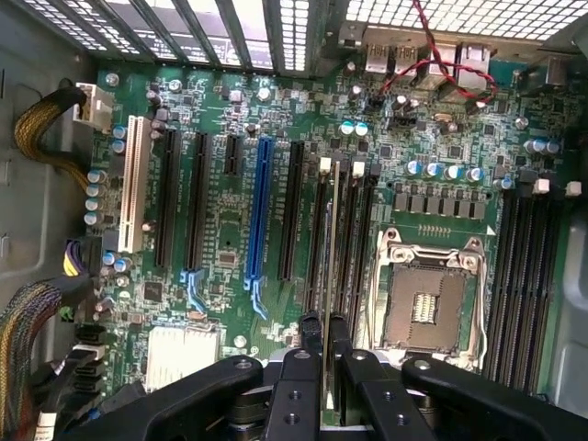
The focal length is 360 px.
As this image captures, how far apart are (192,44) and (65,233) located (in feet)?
0.464

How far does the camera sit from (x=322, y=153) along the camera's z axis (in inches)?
9.34

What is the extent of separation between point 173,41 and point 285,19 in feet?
0.254

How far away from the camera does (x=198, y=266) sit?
0.237m

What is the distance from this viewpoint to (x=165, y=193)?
0.230 metres

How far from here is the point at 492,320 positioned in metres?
0.236

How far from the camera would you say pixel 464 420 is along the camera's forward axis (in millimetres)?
91

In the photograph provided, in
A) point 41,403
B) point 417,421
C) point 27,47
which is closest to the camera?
point 417,421

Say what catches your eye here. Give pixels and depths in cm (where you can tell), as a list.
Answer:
- ram [329,241]
- bare processor socket [428,299]: 24.0 cm

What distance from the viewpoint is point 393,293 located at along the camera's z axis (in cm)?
23.9

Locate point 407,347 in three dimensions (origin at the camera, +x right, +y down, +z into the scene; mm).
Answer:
(76, 82, 240)

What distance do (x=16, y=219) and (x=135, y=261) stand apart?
2.80 inches

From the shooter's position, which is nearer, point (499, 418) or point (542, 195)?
point (499, 418)

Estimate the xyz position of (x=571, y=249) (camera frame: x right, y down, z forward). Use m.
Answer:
(0.184, 0.016, 0.237)

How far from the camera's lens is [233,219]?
0.786ft

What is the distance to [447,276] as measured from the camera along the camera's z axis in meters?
0.238

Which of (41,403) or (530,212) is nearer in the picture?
(41,403)

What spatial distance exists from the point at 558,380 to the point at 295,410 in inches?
9.55
